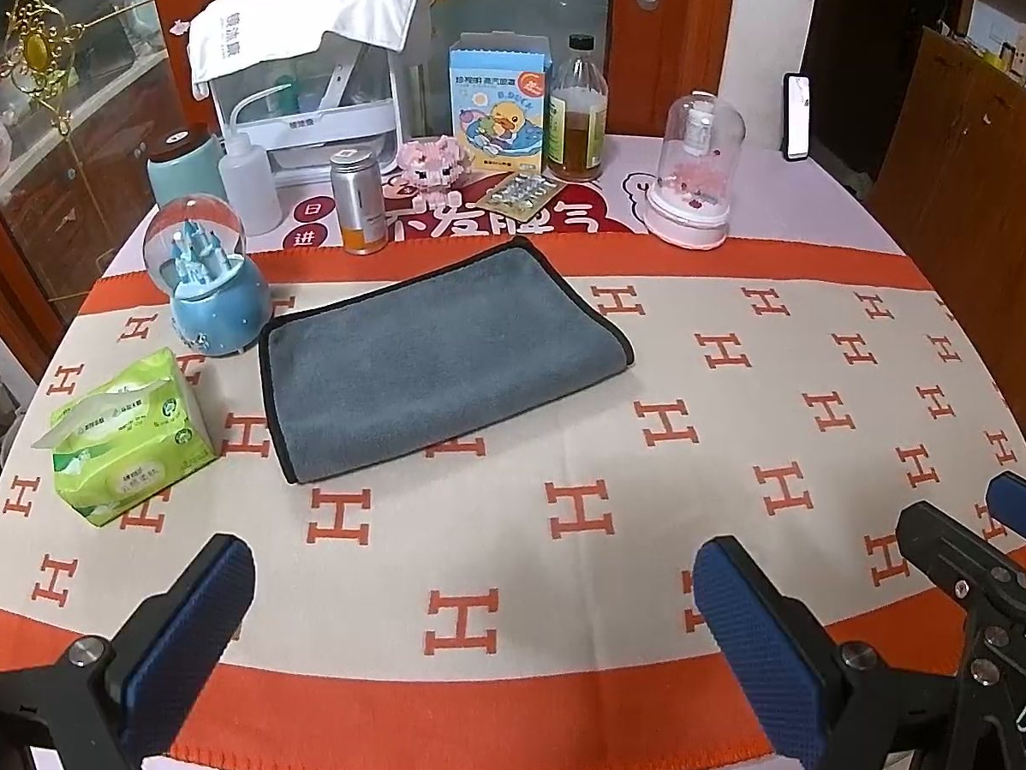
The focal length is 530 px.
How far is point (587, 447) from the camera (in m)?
0.40
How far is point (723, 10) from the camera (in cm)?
59.1
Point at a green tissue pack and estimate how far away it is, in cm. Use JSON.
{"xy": [129, 437], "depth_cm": 34.8}
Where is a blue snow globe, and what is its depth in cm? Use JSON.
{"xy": [211, 283], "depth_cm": 43.4}
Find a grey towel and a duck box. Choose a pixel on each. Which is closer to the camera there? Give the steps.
Grey towel: pixel (442, 360), depth ≈ 44.9 cm
Duck box: pixel (499, 107), depth ≈ 61.1 cm
Depths: 44.9 < 61.1
Closer: grey towel
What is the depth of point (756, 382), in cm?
43.9
